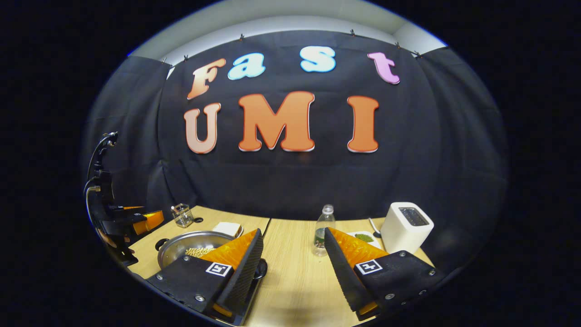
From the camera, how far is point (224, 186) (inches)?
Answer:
28.6 in.
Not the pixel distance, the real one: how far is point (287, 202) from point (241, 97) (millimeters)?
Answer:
646 mm.
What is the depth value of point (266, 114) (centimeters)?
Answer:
62.5 cm.
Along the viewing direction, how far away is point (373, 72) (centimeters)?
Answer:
52.0 cm.
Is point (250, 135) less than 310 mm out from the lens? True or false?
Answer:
False.
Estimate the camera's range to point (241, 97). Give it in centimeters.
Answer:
61.4 cm.
